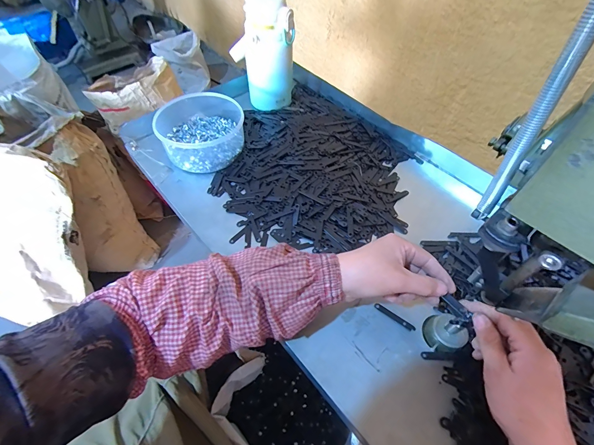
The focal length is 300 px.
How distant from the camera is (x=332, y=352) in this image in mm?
353

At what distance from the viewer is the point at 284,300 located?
0.984ft

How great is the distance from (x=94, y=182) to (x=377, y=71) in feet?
4.174

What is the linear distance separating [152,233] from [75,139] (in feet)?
1.792

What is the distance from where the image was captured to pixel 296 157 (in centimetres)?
52.6

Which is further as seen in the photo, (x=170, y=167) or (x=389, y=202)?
(x=170, y=167)

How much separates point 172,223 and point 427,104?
4.218 ft

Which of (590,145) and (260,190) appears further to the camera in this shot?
(260,190)

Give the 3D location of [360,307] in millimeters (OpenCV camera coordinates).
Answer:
(82, 108, 387)

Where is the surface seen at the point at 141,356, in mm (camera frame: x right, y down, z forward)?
(-145, 125, 282)

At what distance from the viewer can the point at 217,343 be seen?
312 mm

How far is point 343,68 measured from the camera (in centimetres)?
157.7

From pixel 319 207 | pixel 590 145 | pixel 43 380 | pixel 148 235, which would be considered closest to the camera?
pixel 590 145

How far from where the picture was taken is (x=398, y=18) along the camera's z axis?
119.2 centimetres

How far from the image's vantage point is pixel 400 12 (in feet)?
3.844

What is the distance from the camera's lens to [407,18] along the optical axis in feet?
3.831

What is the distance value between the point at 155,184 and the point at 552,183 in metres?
0.526

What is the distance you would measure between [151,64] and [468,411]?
1.506m

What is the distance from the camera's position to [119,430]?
1.367 feet

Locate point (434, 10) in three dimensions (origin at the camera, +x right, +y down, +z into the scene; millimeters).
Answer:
(487, -753, 1073)

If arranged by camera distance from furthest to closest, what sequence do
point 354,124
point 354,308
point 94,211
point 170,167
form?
point 94,211, point 354,124, point 170,167, point 354,308

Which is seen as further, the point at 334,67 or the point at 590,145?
the point at 334,67

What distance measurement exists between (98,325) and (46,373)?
50 mm
